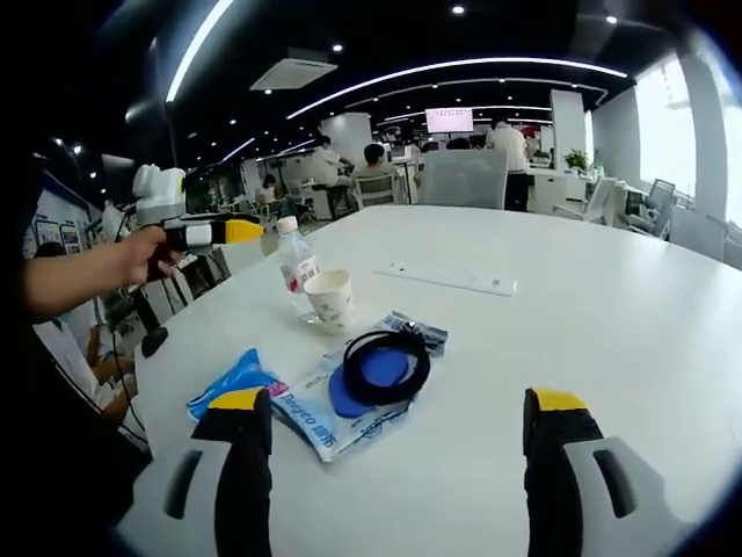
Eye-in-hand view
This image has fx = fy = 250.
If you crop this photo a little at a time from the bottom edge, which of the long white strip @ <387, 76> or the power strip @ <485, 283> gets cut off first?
The power strip

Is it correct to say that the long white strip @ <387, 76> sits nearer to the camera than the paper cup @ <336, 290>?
No

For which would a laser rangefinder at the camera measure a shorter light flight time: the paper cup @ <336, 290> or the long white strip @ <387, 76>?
The paper cup

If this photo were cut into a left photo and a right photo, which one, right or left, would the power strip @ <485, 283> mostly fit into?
Right

